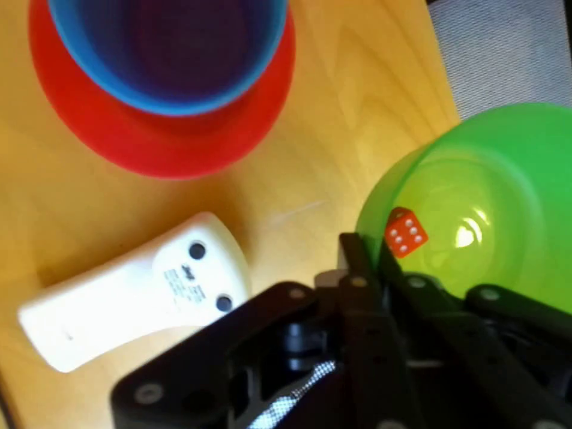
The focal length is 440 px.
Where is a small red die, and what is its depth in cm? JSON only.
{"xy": [405, 232], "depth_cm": 19.6}
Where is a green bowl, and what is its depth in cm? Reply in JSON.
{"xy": [570, 197], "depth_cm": 19.1}
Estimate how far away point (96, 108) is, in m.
0.228
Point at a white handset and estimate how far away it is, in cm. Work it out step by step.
Position in the image: (150, 293)
Endpoints: (37, 351), (240, 250)
Size in the image = sqrt((240 - 37)^2 + (351 - 250)^2) = 227 px
Real size: about 13.3 cm
Depth = focal length * real size / size in the image = 440 * 13.3 / 227 = 25.8 cm
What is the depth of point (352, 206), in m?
0.275
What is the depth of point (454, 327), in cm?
9.9
